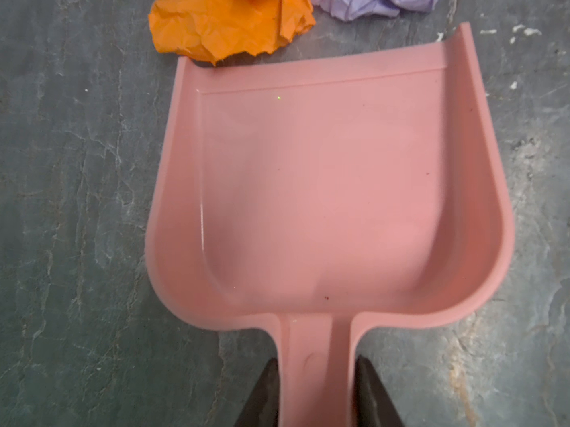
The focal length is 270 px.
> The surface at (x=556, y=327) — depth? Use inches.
Maybe 4.1 inches.
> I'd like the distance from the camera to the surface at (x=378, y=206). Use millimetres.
125 millimetres or so.
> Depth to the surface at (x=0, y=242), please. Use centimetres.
Depth: 19.1 centimetres.
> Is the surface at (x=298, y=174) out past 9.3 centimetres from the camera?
Yes
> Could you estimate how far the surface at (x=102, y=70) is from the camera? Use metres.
About 0.183 metres from the camera.
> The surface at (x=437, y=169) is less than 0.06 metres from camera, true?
No
